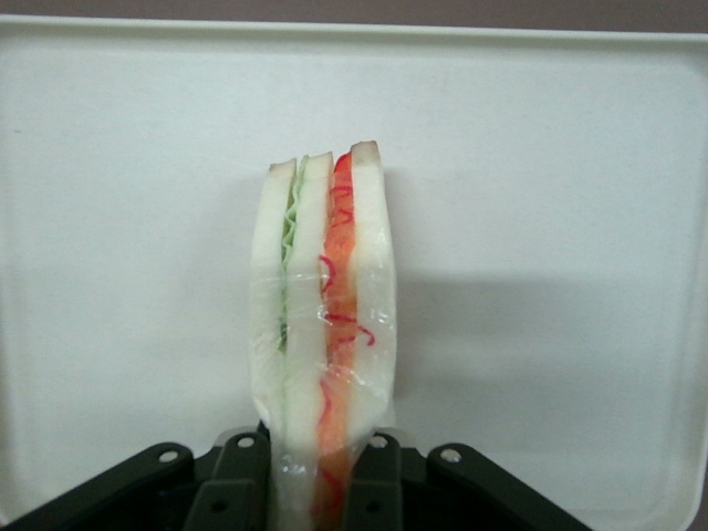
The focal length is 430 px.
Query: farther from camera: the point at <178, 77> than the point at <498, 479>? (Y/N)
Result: Y.
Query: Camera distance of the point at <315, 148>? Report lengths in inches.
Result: The camera is 8 inches from the point at <315, 148>.
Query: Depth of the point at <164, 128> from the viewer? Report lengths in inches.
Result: That's 8 inches.
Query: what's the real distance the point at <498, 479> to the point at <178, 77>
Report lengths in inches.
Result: Roughly 8 inches.
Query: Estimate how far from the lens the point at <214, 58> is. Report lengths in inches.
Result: That's 8 inches.
